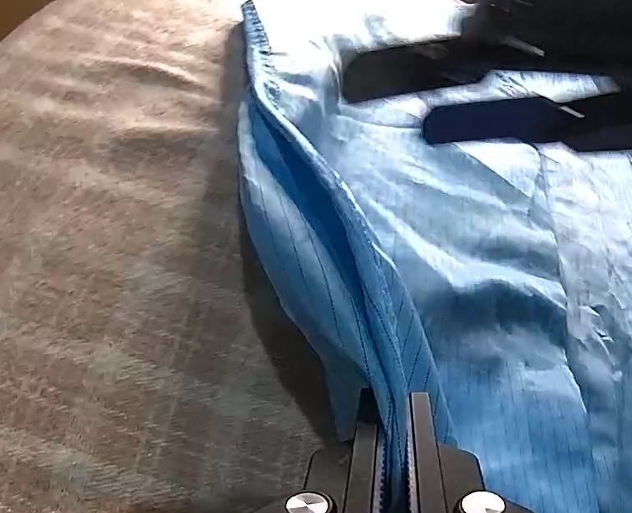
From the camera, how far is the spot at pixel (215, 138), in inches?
It's roughly 9.8 in from the lens.

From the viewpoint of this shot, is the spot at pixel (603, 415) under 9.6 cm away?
nope

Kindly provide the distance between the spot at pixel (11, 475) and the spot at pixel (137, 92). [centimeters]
They're about 19.5 cm apart.

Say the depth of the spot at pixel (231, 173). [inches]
9.4 in from the camera.

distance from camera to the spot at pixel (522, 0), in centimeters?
Estimated at 8.0 cm.

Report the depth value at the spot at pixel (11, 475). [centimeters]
I'd say 12.9 cm.

